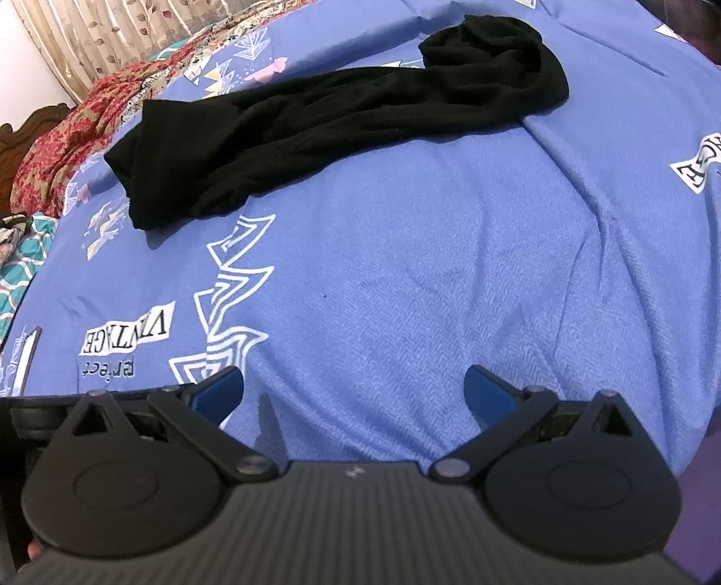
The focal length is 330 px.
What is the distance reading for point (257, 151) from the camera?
0.31 metres

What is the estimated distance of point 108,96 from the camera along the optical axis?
2.374 ft

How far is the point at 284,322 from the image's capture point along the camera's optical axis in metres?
0.20

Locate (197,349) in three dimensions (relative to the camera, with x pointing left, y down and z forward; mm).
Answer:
(110, 45, 217)

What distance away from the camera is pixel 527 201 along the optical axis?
18.1 centimetres

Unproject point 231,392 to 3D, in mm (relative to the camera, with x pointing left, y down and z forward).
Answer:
(45, 39, 115)

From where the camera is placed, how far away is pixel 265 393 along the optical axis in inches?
6.67

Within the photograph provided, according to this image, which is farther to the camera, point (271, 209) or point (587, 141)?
point (271, 209)

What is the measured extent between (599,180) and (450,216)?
0.346ft

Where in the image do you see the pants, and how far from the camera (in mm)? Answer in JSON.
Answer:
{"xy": [324, 117], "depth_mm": 308}

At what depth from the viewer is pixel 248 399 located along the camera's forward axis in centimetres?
17.2

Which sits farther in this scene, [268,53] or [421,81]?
[268,53]

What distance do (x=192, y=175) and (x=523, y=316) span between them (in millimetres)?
323

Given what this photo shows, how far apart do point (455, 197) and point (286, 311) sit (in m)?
0.13

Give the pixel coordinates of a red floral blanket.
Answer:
(68,135)

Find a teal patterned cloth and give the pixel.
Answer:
(22,261)

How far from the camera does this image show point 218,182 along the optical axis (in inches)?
12.22

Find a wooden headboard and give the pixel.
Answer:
[18,144]

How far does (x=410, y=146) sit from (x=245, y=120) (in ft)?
0.60

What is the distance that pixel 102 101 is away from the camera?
71.9cm

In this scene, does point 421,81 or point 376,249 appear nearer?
point 376,249
